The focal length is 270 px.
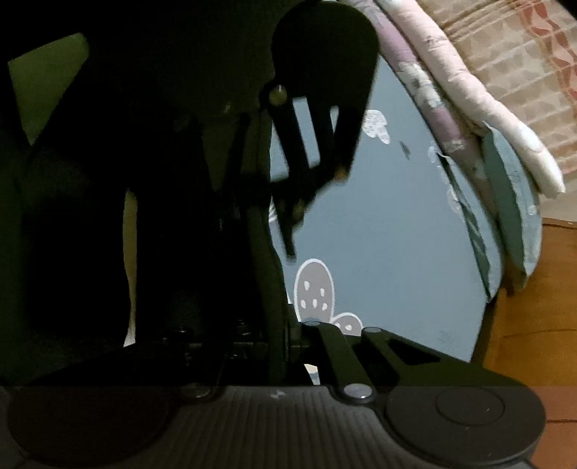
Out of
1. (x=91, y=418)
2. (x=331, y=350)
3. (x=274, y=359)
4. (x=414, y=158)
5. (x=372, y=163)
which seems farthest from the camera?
(x=414, y=158)

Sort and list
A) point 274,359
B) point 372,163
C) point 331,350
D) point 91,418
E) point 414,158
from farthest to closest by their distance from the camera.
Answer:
point 414,158 > point 372,163 > point 274,359 > point 331,350 > point 91,418

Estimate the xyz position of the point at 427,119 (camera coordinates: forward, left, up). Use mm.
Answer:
(663, -396, 329)

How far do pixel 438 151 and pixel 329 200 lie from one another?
1.773ft

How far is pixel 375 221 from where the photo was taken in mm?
349

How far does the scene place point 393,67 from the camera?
25.79 inches

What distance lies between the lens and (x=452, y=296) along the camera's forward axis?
457mm

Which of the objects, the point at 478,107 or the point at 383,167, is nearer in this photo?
the point at 383,167

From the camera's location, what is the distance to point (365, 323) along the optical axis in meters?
0.291

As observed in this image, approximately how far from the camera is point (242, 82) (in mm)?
90

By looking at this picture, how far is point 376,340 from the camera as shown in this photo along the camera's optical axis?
8.1cm

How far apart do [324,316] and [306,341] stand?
0.545 feet

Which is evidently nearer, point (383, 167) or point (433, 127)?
point (383, 167)

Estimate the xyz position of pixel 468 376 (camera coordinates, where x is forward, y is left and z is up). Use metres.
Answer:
(0.054, -0.048, -0.036)

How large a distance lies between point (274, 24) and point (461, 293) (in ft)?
1.951

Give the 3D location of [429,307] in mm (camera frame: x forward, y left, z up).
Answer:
(389, -227, -114)

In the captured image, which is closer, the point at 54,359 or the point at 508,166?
the point at 54,359

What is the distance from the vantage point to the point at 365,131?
0.405 meters

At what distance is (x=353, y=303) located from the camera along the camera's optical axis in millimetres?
287

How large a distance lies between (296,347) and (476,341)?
0.636 metres

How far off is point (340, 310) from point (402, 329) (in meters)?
0.121

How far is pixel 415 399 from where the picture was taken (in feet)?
0.162

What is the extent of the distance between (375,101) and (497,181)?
416 millimetres
